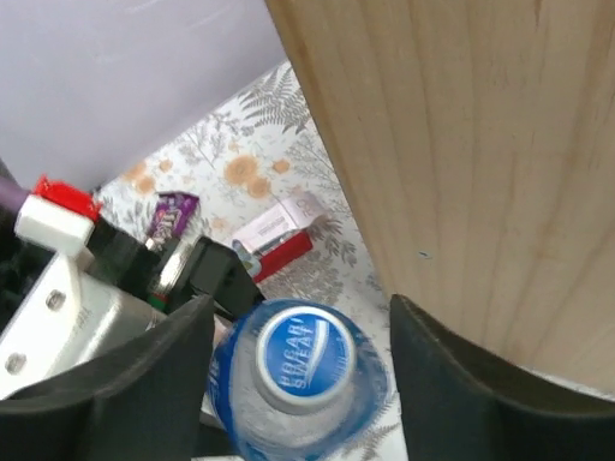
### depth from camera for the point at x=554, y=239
19.9cm.

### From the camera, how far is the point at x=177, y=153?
65.6cm.

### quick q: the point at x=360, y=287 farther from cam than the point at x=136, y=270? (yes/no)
Yes.

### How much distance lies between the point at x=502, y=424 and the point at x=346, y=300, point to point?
43.1cm.

